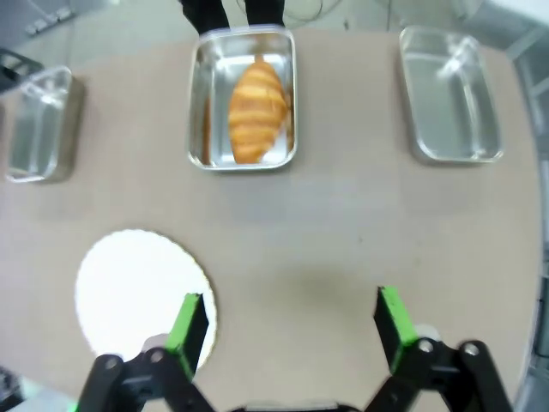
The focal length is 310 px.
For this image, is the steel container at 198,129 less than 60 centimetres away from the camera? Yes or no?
Yes
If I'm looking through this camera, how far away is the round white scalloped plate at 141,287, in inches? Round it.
Roughly 15 inches
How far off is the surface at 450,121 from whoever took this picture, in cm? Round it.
Roughly 37 centimetres
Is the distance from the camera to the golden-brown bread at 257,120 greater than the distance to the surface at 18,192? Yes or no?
No
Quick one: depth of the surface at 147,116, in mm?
Roughly 404 millimetres
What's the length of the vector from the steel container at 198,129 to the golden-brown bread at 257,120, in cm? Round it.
Roughly 8 centimetres
